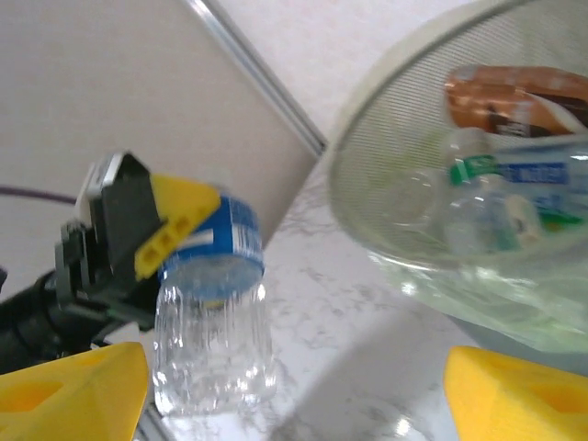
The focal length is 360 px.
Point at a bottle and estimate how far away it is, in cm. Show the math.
Pixel: (213, 367)
Endpoints: (197, 228), (218, 412)
Size in the image = √((218 − 197)² + (412 − 228)²) = 185 px
Real size ≈ 9.8 cm
Distance from the camera = focal length × real size ÷ size in the image = 360 × 9.8 ÷ 185 = 19.1 cm
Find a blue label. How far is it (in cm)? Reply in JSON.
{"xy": [539, 172], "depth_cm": 28.3}
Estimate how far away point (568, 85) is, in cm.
26.8
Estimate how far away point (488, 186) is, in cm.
29.3
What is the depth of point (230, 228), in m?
0.213
